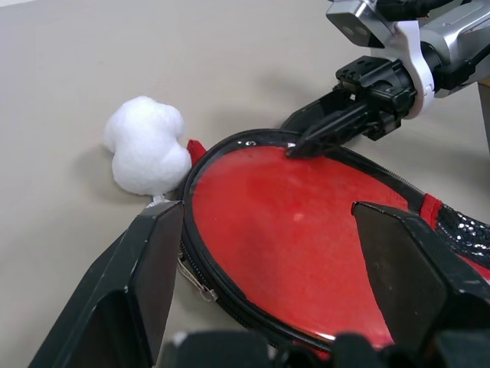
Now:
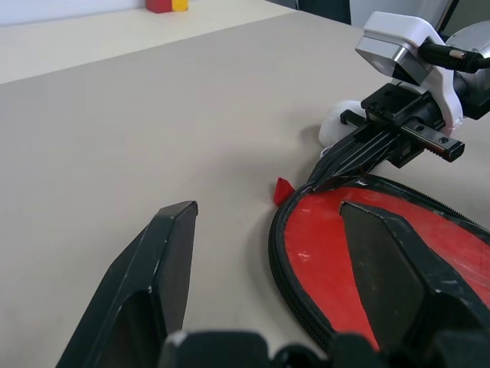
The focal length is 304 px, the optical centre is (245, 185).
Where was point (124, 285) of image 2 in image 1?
on the gripper
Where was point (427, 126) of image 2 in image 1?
moved
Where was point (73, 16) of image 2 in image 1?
out of view
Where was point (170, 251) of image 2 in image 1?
on the gripper
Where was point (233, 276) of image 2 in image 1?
hidden
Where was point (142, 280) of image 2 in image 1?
on the gripper
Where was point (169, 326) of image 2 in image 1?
on the gripper
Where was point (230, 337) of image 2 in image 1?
on the gripper
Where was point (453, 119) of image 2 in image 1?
moved
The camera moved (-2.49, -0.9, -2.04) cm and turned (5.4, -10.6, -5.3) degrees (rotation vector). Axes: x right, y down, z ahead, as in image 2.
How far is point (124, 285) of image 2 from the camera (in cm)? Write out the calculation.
Match in image 1: it moves with the camera, so can't triangulate
Depth: about 6.2 cm
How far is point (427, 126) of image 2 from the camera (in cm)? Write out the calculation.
Match in image 1: it moved, so can't triangulate
Depth: about 21.1 cm
